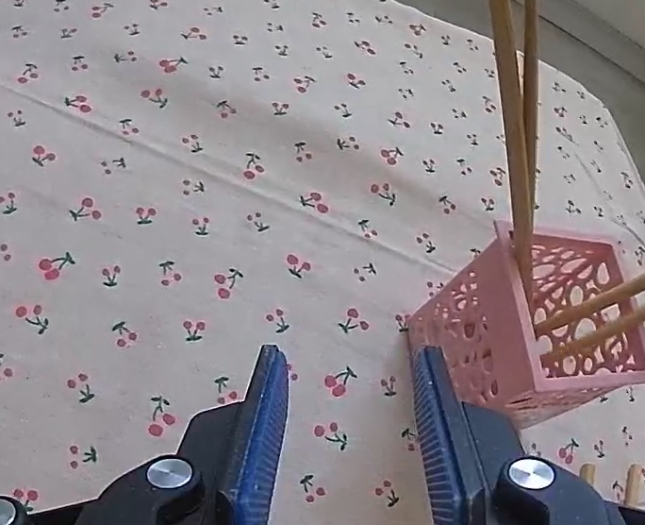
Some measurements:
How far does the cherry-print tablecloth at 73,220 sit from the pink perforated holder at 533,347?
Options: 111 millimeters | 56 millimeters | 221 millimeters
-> 221 millimeters
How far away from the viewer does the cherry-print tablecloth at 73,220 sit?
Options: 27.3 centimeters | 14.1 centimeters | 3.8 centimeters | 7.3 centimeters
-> 27.3 centimeters
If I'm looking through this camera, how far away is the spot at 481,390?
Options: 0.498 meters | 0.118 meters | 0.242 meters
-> 0.242 meters
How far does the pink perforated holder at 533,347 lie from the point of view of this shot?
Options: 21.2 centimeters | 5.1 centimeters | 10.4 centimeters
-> 21.2 centimeters
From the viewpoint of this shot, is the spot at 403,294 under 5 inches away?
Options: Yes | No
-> No
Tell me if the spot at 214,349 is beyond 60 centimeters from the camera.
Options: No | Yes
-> No
